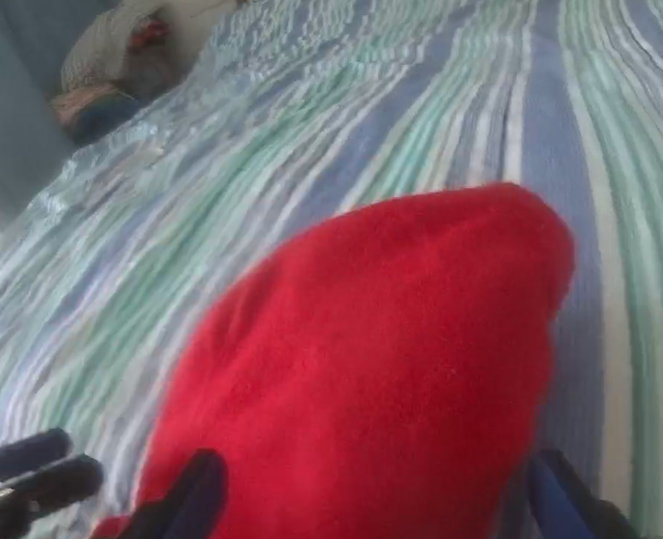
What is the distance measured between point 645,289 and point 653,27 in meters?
0.705

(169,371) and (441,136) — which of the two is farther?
(441,136)

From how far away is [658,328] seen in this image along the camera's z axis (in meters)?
0.189

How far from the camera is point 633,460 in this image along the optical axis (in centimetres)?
15.0

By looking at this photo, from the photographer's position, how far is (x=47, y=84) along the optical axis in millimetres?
1714

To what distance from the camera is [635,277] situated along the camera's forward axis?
216mm

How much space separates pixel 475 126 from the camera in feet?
1.402

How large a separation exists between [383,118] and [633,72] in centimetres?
33.0

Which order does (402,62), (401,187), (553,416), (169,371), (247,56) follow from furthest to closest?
(247,56)
(402,62)
(401,187)
(169,371)
(553,416)

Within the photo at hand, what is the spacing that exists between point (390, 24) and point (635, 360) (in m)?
1.028

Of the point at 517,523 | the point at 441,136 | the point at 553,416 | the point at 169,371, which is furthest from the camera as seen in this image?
the point at 441,136

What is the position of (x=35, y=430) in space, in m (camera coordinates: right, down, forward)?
(-0.276, 0.135, 0.336)

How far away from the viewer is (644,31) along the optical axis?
574 mm

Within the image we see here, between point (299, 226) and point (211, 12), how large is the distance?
1908mm

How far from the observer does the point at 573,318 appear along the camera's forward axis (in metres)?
0.217

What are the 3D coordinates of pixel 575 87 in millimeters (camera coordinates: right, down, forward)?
(275, -223, 448)

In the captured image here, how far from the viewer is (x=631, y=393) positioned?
173mm

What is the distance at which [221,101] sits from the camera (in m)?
0.967

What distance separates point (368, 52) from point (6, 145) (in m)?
1.535

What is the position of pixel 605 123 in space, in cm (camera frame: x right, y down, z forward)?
(24.6, -14.4, 35.2)

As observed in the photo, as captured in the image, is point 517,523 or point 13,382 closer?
point 517,523

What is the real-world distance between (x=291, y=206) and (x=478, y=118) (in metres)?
0.214

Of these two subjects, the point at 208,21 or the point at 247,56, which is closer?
the point at 247,56
